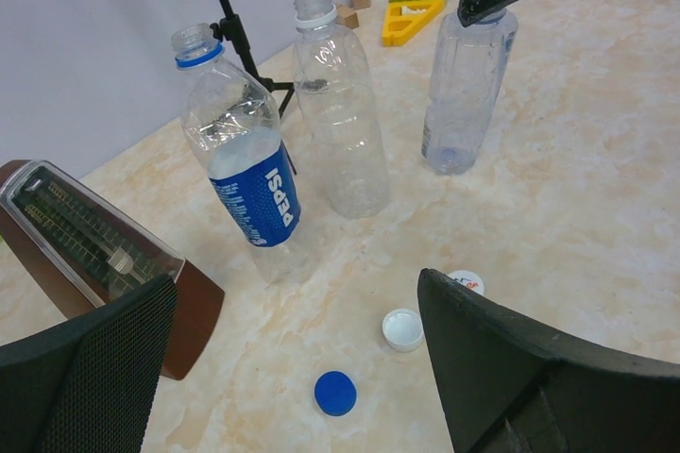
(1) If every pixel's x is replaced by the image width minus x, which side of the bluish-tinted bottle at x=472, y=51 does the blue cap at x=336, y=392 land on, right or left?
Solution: right
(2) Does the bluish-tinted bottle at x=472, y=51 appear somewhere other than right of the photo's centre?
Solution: no
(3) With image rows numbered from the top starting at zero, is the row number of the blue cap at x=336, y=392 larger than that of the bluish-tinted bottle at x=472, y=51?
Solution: yes
